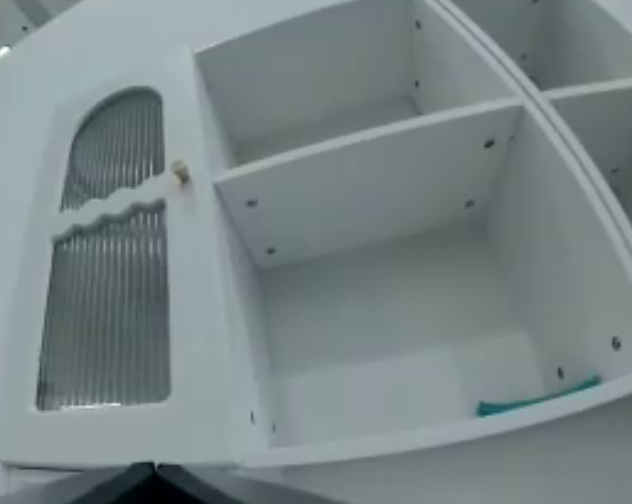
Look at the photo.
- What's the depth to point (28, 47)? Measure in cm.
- That's 169.7 cm.
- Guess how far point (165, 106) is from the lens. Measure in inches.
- The camera is 20.1 in from point (165, 106).
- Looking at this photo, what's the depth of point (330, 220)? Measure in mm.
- It's roughly 567 mm from the lens.
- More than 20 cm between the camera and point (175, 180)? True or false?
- true
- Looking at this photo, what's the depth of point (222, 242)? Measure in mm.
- The camera is 408 mm from point (222, 242).
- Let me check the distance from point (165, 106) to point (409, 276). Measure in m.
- Just about 0.455 m.
